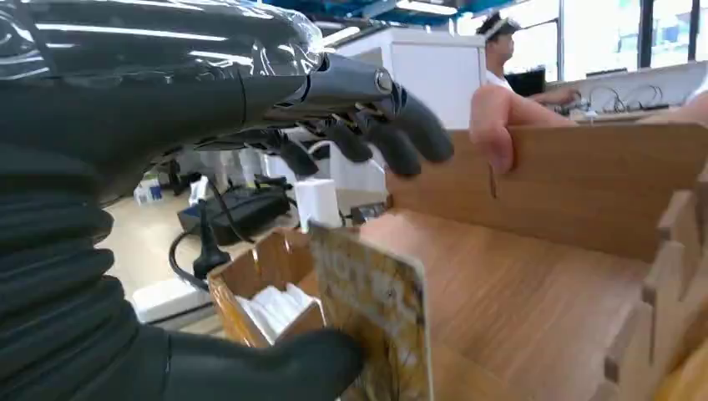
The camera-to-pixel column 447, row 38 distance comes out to 47.0 centimeters.
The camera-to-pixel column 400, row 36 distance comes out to 42.3 centimeters.
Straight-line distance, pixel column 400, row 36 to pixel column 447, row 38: 8.4 centimeters.
